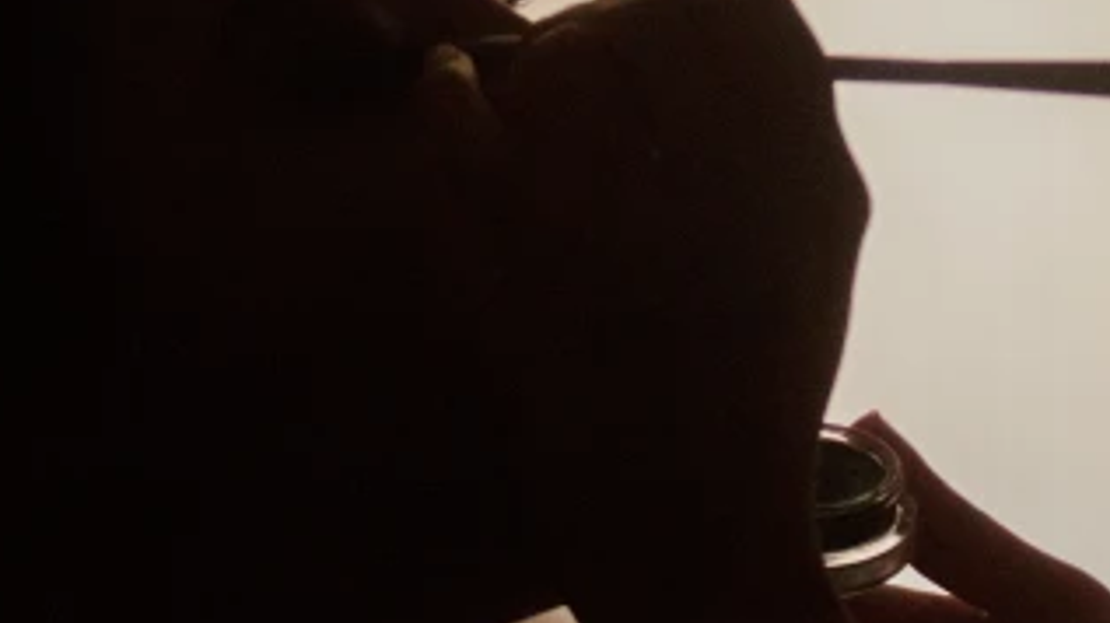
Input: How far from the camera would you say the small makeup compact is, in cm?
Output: 49.3 cm.
